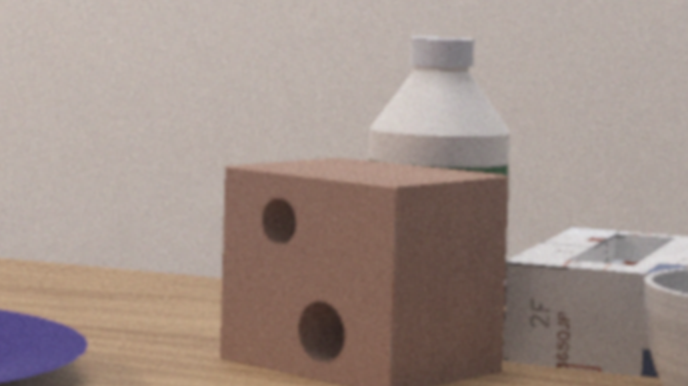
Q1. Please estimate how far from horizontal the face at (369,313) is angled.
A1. 90 deg

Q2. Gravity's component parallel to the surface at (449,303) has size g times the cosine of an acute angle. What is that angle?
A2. 0 deg

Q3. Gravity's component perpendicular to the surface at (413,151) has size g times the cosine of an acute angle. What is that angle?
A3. 90 deg

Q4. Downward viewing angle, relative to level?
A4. 6 deg

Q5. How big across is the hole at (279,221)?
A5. 21 mm

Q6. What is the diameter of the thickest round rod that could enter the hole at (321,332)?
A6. 27 mm

